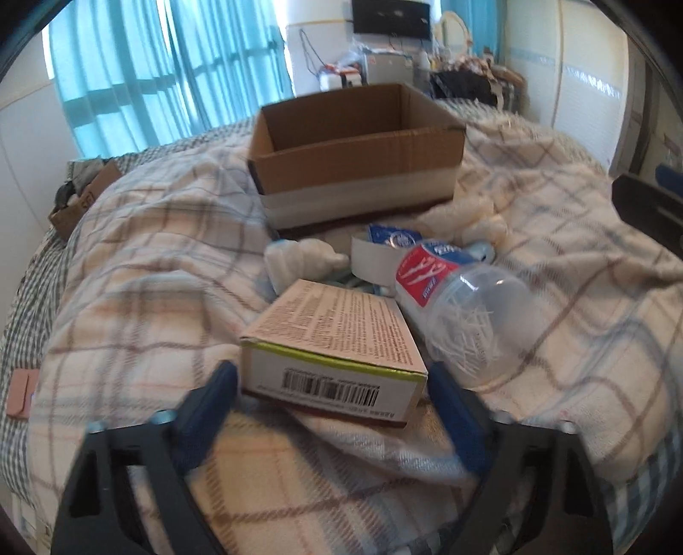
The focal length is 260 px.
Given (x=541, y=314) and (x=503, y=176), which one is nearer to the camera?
(x=541, y=314)

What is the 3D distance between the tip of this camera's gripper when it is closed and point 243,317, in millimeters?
58

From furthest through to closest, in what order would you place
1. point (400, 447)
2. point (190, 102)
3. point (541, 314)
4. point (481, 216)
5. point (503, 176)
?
point (190, 102) > point (503, 176) > point (481, 216) > point (541, 314) > point (400, 447)

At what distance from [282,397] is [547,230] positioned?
0.25 m

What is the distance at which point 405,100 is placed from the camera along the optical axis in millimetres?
303

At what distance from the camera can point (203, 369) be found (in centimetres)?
11.6

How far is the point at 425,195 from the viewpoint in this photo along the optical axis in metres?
0.26

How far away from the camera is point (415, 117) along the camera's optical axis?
297mm

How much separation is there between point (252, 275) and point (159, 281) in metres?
0.09

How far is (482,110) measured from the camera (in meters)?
0.52

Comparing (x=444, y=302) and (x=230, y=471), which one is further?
(x=444, y=302)

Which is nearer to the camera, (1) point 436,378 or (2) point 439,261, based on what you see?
(1) point 436,378

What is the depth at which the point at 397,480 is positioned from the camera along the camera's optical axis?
0.09 meters

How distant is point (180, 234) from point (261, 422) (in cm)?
22.9

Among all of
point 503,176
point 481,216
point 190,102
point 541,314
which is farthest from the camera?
point 190,102

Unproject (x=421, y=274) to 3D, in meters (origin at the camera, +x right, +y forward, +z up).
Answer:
(0.051, 0.144, 0.010)

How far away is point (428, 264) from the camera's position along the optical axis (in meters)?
0.14

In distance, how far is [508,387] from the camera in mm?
108

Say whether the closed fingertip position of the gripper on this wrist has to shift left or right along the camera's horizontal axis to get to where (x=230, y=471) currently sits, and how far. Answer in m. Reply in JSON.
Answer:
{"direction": "left", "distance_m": 0.042}

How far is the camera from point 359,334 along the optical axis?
0.12 m

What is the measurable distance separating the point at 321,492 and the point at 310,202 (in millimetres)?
236

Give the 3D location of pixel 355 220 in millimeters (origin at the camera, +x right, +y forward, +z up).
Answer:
(26, 277, 77)

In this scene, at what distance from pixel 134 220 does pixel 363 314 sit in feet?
0.95

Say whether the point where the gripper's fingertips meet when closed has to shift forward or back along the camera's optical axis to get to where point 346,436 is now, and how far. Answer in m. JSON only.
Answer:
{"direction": "back", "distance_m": 0.041}

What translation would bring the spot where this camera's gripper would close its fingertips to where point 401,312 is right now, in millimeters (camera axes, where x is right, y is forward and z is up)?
(45, 35, 22)

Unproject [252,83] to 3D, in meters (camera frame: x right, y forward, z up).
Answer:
(-0.696, 1.687, 1.834)

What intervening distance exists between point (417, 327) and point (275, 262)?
0.391 feet
